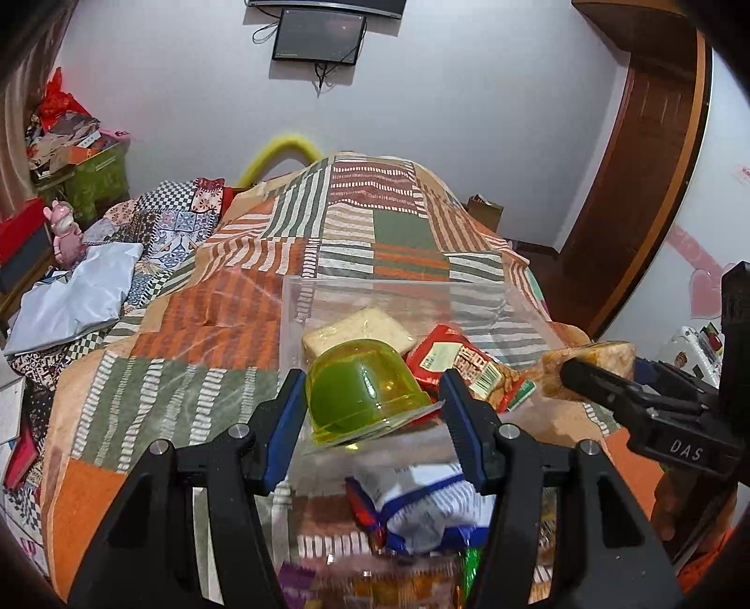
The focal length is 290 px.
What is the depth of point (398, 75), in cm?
112.5
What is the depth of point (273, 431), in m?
0.075
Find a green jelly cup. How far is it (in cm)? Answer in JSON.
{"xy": [363, 391], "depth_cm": 9.8}
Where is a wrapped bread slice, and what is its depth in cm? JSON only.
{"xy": [357, 328], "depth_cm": 22.4}
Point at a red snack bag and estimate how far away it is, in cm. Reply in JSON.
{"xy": [465, 361], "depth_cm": 23.2}
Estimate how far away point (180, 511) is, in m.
0.045
